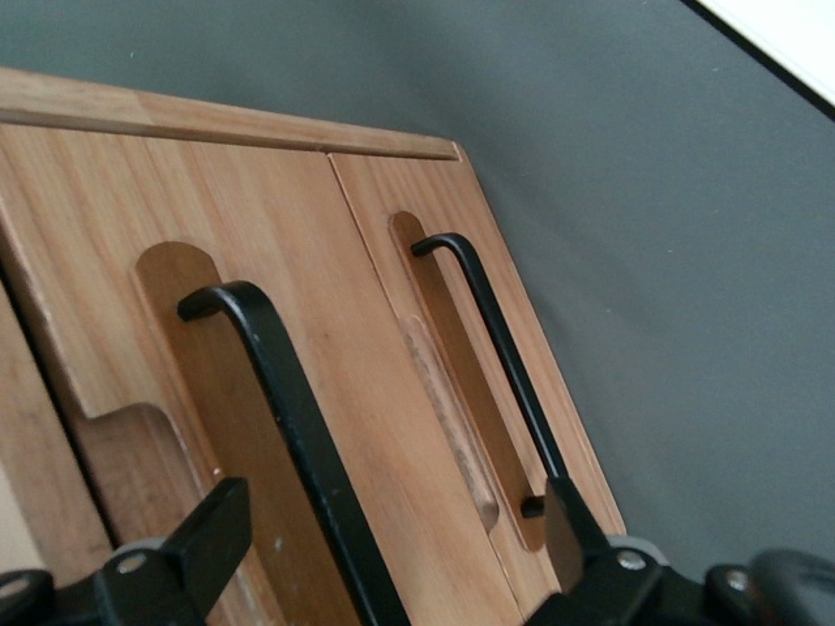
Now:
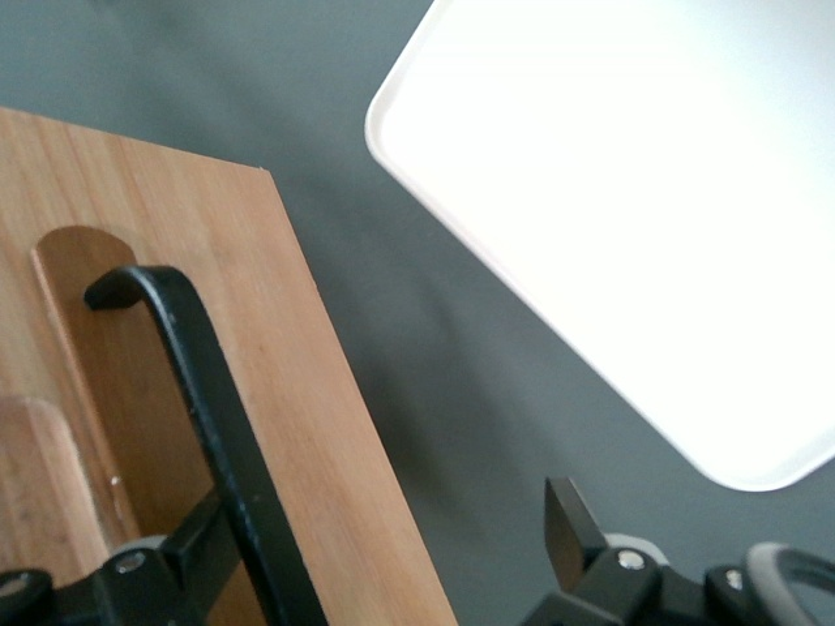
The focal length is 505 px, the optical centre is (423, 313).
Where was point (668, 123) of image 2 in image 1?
out of view
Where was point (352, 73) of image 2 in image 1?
out of view
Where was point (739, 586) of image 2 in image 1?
on the gripper
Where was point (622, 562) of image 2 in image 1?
on the gripper
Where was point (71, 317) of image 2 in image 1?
moved
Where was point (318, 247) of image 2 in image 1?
[545, 94]
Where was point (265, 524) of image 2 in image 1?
on the gripper
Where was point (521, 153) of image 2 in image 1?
out of view
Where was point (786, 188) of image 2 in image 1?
out of view
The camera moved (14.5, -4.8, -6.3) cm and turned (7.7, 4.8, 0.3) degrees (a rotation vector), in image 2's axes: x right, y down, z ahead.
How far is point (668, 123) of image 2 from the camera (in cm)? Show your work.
In image 1: out of view, so can't triangulate
Depth ≈ 30.0 cm
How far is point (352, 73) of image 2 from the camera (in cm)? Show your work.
In image 1: out of view, so can't triangulate
Depth ≈ 39.5 cm
